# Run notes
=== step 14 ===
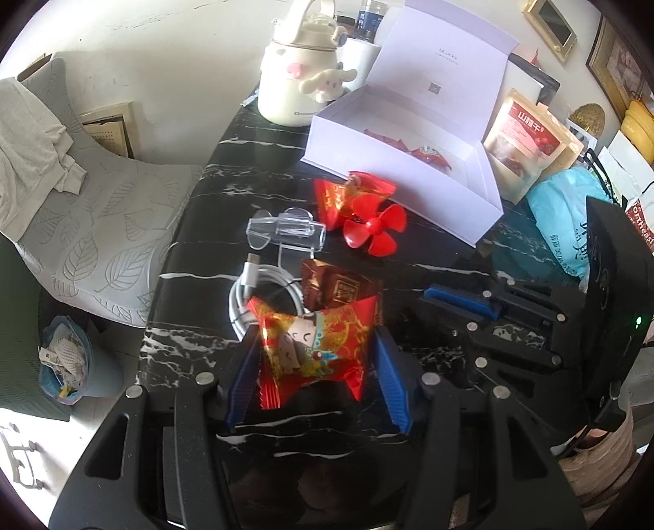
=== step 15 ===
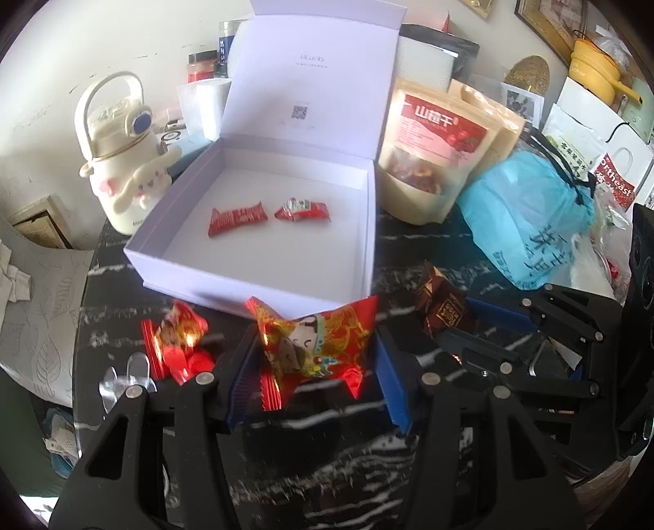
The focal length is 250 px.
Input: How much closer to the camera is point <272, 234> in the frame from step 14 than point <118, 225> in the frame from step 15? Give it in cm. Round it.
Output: 5 centimeters
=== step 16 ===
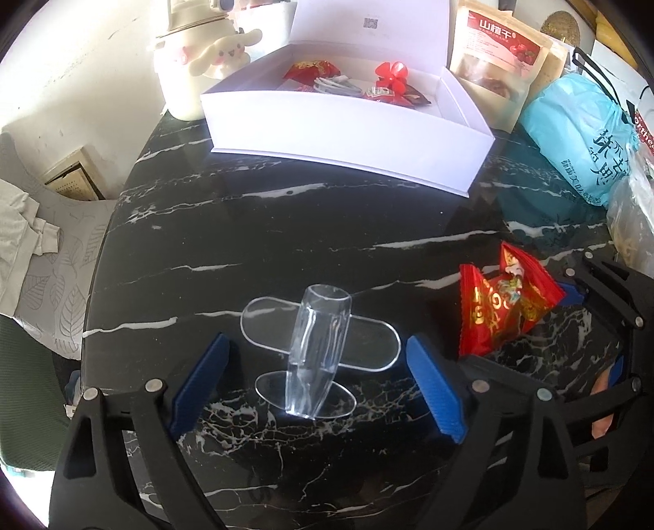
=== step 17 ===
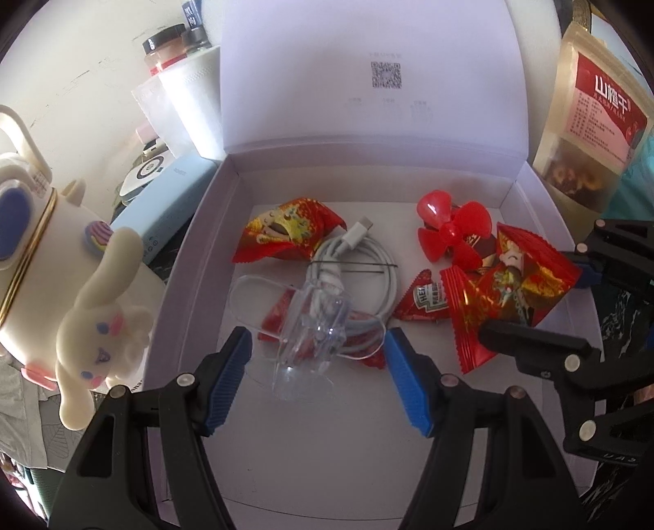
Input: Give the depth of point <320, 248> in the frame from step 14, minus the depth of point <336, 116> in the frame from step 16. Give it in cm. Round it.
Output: 4 centimeters
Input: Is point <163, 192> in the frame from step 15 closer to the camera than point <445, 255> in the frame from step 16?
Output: no
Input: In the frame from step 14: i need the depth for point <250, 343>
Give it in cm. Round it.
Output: about 10 centimeters
